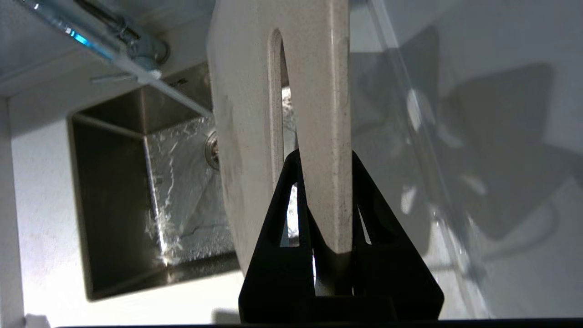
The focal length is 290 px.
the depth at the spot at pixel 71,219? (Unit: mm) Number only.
640
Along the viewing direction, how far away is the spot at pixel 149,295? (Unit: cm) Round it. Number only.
54
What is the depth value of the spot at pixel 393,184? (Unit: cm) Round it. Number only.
46
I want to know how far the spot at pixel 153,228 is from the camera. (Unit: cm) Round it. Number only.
82
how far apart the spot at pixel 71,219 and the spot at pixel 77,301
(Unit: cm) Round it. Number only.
17
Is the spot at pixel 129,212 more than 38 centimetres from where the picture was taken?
Yes.
